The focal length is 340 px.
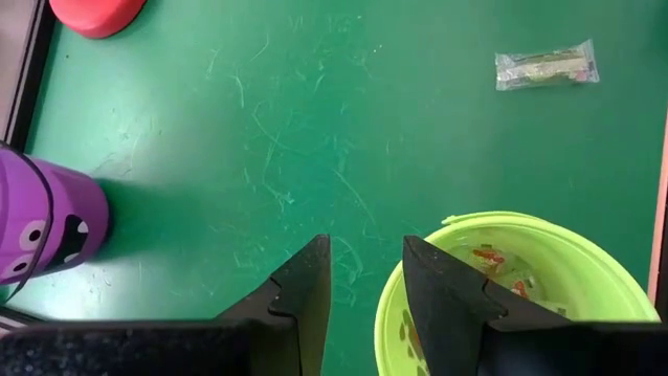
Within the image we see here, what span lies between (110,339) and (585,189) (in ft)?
1.12

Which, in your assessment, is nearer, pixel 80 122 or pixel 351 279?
pixel 351 279

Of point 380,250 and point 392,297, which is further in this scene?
point 380,250

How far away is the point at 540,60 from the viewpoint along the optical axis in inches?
11.80

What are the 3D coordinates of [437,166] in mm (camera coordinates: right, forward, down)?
(96, 316, -21)

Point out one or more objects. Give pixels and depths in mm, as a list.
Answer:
- green cup (585, 262): 189 mm

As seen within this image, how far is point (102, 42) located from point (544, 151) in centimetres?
54.1

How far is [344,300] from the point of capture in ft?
1.06

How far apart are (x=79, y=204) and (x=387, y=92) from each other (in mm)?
342

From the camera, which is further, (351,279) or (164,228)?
(164,228)

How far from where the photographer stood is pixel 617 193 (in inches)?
10.82

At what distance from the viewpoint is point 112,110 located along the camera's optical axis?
16.96 inches

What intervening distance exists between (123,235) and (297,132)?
0.25 meters

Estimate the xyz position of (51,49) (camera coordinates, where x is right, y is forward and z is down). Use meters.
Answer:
(-0.392, 0.472, -0.192)

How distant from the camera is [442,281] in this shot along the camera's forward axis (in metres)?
0.07

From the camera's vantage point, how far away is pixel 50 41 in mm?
474

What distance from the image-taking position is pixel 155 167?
1.320 feet

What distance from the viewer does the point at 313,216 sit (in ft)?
1.13
